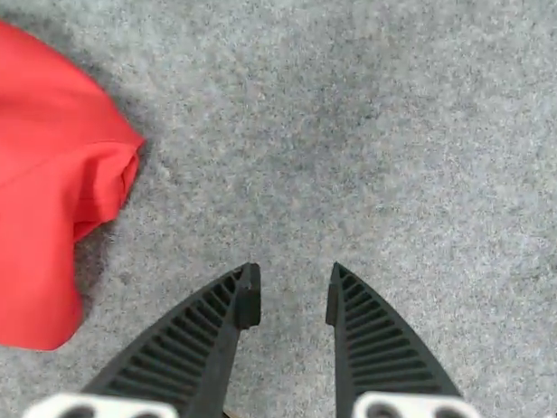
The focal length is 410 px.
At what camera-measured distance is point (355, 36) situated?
10.31 inches

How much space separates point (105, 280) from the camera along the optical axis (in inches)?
9.56

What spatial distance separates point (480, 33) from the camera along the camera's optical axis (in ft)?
0.90

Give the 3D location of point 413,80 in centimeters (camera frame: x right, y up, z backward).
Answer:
(8.9, 8.5, -26.7)

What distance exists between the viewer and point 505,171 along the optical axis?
276 millimetres

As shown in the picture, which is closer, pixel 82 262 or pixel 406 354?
pixel 406 354

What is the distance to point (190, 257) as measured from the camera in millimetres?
249

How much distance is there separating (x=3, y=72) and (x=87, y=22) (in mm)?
60

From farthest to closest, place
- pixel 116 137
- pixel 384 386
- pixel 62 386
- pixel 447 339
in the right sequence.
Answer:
pixel 447 339
pixel 62 386
pixel 116 137
pixel 384 386

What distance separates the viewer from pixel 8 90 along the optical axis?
20.7 cm

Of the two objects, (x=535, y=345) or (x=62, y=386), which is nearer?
(x=62, y=386)

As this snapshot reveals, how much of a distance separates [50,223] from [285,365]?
0.513ft

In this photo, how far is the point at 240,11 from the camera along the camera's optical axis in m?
0.25

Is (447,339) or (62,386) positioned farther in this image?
(447,339)

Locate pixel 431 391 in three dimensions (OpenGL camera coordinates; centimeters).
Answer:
(3.1, -3.6, -8.1)

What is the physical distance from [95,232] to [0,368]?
0.09m

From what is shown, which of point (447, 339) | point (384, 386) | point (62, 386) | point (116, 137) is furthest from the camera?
point (447, 339)

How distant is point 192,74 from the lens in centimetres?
24.9

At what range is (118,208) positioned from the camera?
0.23m

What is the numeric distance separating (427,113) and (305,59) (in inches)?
3.47

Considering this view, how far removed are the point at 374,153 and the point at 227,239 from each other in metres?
0.11

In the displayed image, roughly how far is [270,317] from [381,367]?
17.3 centimetres

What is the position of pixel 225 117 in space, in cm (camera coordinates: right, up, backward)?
(-3.2, 5.6, -25.2)
